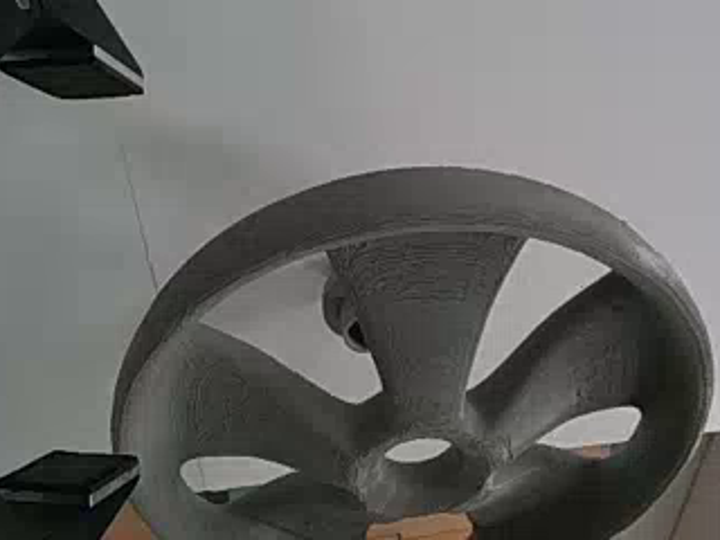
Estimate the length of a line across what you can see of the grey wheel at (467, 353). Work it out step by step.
True size ≈ 24.1 cm
Edges: (126, 356), (706, 351)
Size in the image = √((706 - 126)² + (356 - 351)²) = 580 px
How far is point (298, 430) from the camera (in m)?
0.232
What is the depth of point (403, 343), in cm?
20.5
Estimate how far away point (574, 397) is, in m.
0.248
